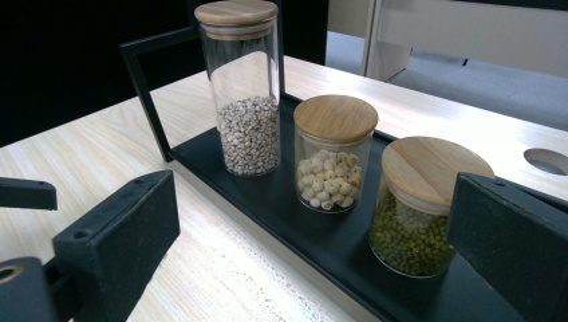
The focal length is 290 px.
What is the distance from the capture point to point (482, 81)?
2059mm

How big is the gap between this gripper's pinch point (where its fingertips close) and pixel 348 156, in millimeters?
151

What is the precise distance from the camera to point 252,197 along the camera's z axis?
0.307 meters

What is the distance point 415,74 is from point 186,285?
7.797 ft

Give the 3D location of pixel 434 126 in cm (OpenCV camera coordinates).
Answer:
(21.6, -4.9, 41.5)

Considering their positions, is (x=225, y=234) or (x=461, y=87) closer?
(x=225, y=234)

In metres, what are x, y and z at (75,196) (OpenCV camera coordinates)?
(-0.220, 0.037, 0.306)

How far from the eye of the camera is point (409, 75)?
7.170 ft

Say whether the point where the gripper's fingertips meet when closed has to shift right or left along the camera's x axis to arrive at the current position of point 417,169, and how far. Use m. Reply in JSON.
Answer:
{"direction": "right", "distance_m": 0.088}

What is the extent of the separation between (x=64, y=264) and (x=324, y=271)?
7.92 inches

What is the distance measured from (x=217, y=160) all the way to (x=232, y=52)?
0.141m

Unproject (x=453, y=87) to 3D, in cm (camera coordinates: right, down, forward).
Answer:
(117.1, -50.5, 199.8)

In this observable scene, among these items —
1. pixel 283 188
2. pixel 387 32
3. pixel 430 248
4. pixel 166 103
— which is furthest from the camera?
pixel 387 32

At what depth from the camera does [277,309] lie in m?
0.216

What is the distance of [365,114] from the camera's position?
0.878ft

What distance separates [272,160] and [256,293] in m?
0.152

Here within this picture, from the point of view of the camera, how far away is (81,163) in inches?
13.89

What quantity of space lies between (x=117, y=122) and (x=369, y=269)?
0.396 meters

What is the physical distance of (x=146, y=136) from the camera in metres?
0.400

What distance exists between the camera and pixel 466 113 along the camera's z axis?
44.5 cm

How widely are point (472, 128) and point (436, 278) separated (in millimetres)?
269

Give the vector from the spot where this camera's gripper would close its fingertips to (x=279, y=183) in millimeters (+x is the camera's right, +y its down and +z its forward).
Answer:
(-14, 18, 213)

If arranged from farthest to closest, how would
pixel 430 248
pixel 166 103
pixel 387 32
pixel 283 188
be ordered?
pixel 387 32 → pixel 166 103 → pixel 283 188 → pixel 430 248

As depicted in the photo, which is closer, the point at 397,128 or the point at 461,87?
the point at 397,128

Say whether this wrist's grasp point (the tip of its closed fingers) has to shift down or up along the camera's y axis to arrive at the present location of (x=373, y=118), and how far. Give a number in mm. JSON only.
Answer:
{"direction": "up", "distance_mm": 45}

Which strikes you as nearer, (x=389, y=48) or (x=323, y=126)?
(x=323, y=126)

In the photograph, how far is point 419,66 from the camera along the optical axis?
2325mm
